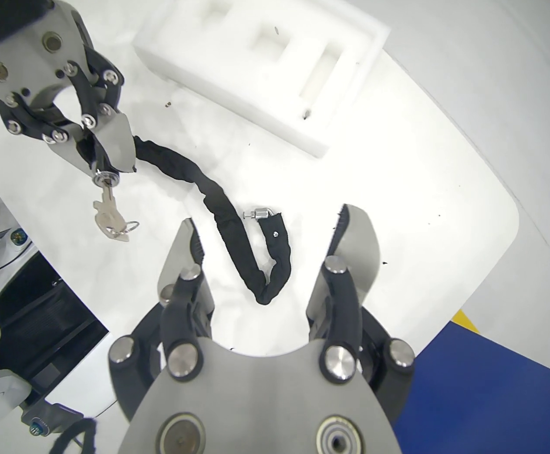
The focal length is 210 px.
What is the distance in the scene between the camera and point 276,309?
0.31m

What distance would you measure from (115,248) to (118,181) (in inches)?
6.67

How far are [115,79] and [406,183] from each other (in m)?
0.37

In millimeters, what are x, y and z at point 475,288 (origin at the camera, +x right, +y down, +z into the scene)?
(328, 101, 329)

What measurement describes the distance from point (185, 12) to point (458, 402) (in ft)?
2.22

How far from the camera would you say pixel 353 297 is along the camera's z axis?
3.01 inches

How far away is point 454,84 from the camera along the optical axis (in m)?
0.94

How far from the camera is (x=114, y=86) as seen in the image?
0.472ft

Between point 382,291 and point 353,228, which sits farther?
point 382,291

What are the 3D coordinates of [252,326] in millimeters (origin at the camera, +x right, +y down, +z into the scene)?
(-35, 145, 309)

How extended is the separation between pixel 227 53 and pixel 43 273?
812mm

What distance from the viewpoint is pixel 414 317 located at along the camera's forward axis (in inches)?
12.73

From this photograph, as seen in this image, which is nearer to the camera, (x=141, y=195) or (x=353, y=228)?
(x=353, y=228)

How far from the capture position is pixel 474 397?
0.27m

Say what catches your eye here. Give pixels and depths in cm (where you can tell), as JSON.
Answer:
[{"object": "black chain", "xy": [221, 210]}, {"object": "white foam tray", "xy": [268, 62], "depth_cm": 27.0}]

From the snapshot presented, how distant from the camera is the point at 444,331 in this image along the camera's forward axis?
15.13 inches

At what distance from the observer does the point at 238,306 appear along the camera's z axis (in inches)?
12.10
